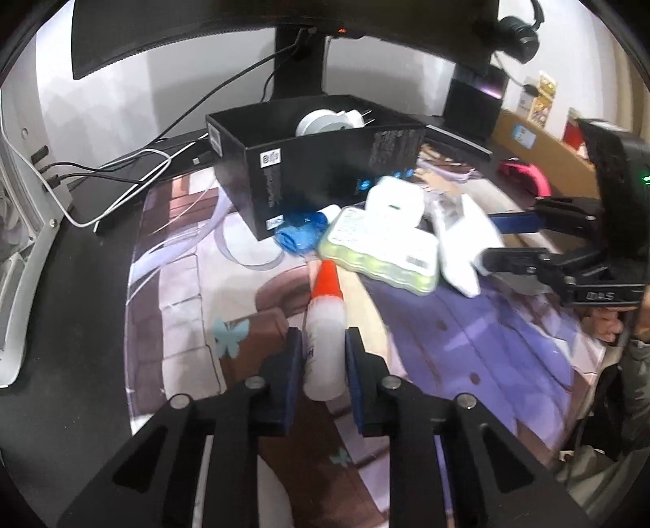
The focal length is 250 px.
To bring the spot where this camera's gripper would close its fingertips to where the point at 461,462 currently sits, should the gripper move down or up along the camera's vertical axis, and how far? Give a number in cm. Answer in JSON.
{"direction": "down", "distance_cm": 1.7}

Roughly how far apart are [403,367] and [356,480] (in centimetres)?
6.7

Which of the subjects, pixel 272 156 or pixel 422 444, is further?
pixel 272 156

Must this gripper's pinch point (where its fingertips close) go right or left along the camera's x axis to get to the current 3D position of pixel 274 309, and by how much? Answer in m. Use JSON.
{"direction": "left", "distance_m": 0.029}

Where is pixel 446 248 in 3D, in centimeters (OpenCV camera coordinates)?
(8.8, -1.5, 16.2)

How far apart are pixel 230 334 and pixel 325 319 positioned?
0.058 m

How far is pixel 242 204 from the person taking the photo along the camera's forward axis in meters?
0.175

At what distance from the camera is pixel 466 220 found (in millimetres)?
159

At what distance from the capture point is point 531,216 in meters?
0.152

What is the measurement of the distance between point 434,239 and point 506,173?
1.108ft

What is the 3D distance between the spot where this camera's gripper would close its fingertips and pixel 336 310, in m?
0.019

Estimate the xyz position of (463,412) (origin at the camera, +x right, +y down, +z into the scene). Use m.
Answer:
(0.042, 0.043, 0.058)

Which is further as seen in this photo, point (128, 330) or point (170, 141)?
point (170, 141)

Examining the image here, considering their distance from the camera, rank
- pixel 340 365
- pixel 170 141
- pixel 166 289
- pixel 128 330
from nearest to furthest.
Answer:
pixel 340 365, pixel 128 330, pixel 166 289, pixel 170 141

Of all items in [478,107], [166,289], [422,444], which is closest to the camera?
[422,444]

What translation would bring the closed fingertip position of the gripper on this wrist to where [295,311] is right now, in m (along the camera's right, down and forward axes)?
(-0.016, -0.010, 0.015)

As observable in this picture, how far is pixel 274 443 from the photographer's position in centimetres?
9.7

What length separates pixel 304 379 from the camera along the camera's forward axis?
0.328 ft

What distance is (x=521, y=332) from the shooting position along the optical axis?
141 millimetres

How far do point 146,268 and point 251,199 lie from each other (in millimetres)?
100

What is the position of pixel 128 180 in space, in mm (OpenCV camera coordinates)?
(-220, -101, 205)

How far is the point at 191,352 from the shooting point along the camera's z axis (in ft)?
0.401

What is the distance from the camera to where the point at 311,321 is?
118mm

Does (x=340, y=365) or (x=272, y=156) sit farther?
(x=272, y=156)

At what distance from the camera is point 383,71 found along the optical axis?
513 mm

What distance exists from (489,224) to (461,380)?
124 millimetres

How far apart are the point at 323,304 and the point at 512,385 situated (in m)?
0.137
